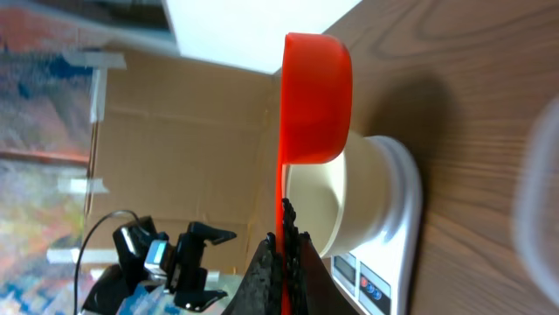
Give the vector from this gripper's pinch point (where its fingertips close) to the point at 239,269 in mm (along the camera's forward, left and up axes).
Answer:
(1073, 153, -434)

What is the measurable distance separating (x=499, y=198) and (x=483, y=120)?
2.73 inches

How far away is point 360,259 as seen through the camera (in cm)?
36.6

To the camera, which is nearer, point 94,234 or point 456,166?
point 456,166

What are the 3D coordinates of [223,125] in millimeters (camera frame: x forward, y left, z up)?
(1086, 205, 116)

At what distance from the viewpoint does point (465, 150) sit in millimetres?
263

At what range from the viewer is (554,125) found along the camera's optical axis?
0.654 ft

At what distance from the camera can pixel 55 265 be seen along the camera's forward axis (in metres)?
1.020

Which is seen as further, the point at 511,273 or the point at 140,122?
the point at 140,122

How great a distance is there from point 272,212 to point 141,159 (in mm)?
539

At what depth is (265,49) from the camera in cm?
82.1

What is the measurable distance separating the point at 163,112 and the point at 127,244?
0.633m

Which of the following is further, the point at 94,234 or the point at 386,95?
the point at 94,234

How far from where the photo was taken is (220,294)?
44.1cm

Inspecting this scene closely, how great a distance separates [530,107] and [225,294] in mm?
439

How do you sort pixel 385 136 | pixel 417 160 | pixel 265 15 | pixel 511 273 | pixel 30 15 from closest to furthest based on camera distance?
pixel 511 273 < pixel 417 160 < pixel 385 136 < pixel 265 15 < pixel 30 15

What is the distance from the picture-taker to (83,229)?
40.29 inches

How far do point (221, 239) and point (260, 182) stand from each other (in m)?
0.549

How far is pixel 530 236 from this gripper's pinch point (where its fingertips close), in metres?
0.216

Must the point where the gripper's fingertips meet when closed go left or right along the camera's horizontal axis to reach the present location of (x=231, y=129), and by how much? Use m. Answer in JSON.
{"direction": "left", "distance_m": 0.176}

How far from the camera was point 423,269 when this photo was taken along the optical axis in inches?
11.52

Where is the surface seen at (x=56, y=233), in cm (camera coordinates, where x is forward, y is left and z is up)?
(100.4, 78.9, -27.6)

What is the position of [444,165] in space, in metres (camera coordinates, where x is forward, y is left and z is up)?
(0.284, -0.169, -0.010)

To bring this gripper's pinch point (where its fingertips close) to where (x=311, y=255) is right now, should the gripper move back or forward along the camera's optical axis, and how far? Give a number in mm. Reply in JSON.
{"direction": "back", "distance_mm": 21}

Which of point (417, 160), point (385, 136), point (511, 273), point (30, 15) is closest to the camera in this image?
point (511, 273)

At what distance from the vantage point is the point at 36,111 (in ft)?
3.102

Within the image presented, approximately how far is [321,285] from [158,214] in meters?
1.126
